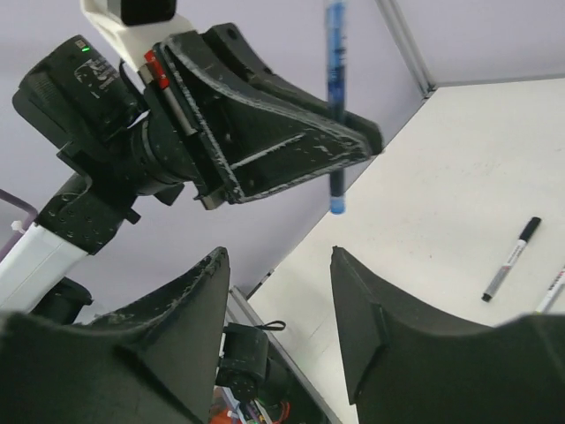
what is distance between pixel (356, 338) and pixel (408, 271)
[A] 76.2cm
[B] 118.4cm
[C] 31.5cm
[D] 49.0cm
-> D
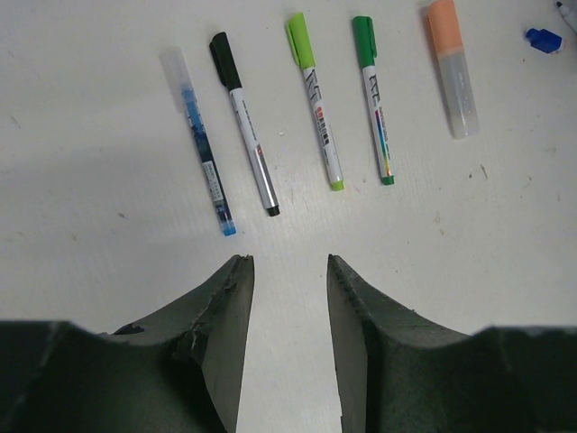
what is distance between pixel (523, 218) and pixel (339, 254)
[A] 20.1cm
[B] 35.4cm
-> A
